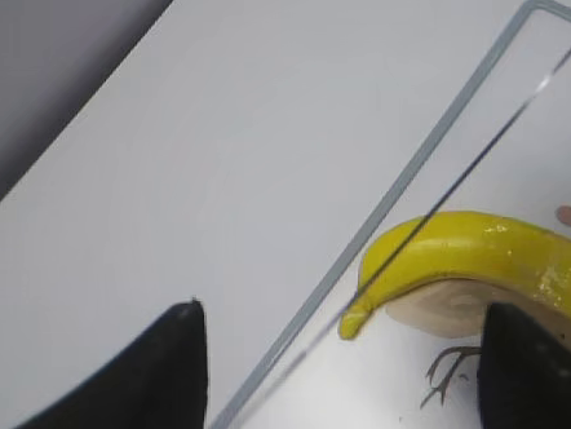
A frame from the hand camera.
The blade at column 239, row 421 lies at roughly 35 centimeters from the camera.
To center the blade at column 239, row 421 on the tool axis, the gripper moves 5 centimeters left and 17 centimeters down.
